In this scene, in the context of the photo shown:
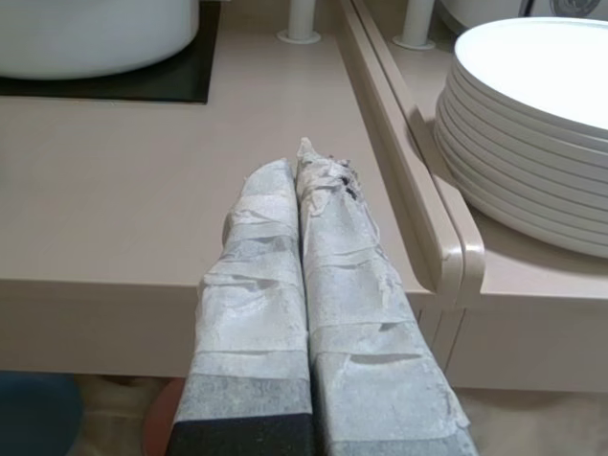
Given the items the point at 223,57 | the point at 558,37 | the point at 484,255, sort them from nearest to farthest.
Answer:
the point at 484,255 → the point at 558,37 → the point at 223,57

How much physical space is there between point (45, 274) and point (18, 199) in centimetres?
9.5

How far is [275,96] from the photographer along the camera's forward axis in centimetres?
62.9

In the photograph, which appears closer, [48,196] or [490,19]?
[48,196]

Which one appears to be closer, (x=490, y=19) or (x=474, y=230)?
(x=474, y=230)

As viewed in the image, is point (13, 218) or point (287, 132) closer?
point (13, 218)

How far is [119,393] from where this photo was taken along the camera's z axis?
29.47 inches

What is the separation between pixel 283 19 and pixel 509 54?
404mm

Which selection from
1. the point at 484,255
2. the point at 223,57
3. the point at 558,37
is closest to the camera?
the point at 484,255

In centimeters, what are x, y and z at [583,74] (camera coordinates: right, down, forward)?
(20.5, -11.4, 47.1)

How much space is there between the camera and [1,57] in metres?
0.58

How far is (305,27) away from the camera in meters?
0.76

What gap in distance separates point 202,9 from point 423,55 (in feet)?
0.97

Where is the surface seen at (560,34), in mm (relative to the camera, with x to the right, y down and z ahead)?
(217, -165, 539)

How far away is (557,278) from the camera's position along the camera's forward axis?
0.43m

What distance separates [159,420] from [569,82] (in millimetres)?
557

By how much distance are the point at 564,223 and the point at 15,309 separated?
37.2cm

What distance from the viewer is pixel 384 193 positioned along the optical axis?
0.50 metres

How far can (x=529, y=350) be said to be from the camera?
1.465ft

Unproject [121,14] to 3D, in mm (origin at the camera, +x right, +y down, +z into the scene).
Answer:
(-181, -211, 588)

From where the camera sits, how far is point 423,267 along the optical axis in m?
0.42

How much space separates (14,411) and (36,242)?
426mm

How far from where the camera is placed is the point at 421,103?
2.064ft
